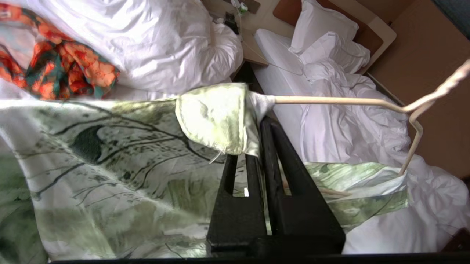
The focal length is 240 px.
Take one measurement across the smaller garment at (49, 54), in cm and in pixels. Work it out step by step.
True size ≈ 22.4 cm
Edge pixels: (27, 91), (63, 33)
Size in pixels = √((63 - 27)² + (91 - 33)²) = 68 px
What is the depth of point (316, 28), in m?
1.89
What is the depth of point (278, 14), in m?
2.03
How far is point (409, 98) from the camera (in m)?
2.01
